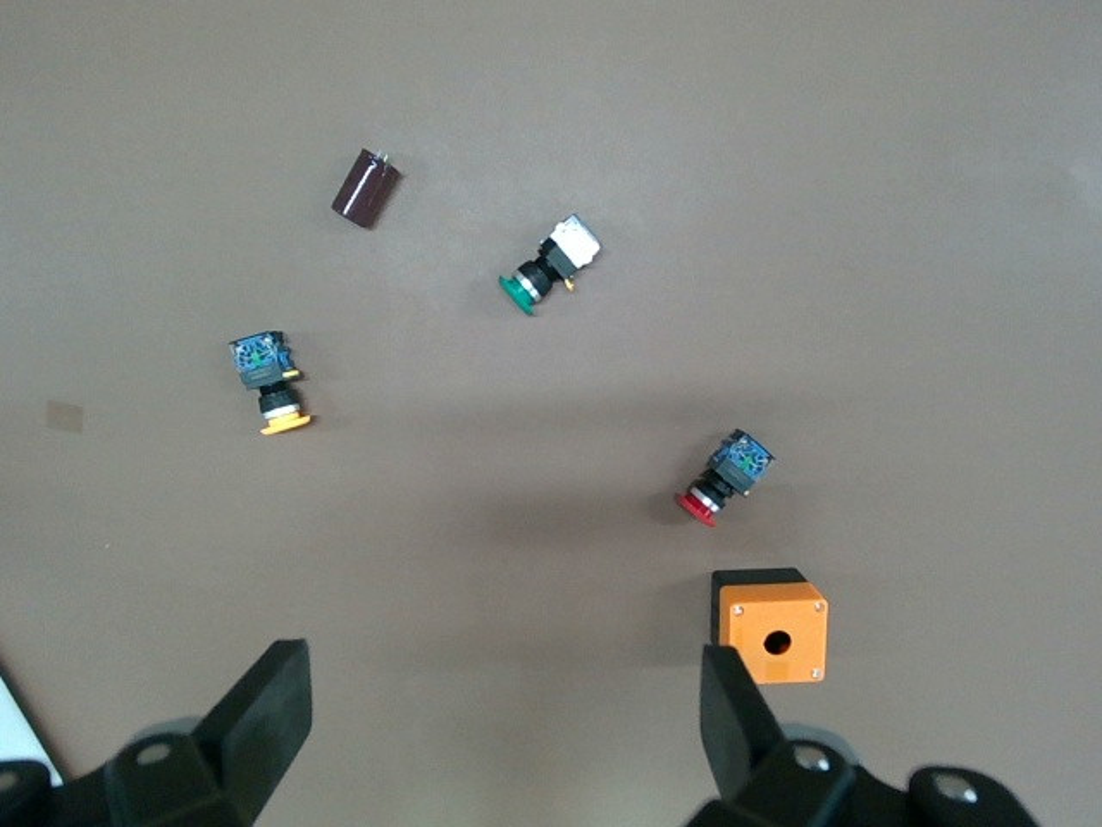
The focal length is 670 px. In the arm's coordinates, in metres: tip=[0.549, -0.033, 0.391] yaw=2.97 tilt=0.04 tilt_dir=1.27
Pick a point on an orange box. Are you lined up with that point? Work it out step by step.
Orange box: at (770, 612)
Going straight down, the gripper lands at: (540, 414)
Gap right in the image ≈ 0.179 m
Gap up in the image ≈ -0.153 m
Image right, in the arm's axes = (cos(yaw), sin(yaw)) = (cos(2.97), sin(2.97)) = (-0.985, 0.171)
Image up, in the arm's axes = (-sin(yaw), cos(yaw)) = (-0.171, -0.985)
Move = gap right × image right + gap up × image up = 0.179 × (-0.985, 0.171) + (-0.153) × (-0.171, -0.985) = (-0.150, 0.181) m
Target = tip + move = (0.549, -0.033) + (-0.150, 0.181) = (0.399, 0.148) m
Length of the move = √((-0.150)² + 0.181²) = 0.235 m
Lined up (within 0.02 m)? 0.235 ≥ 0.02, so no
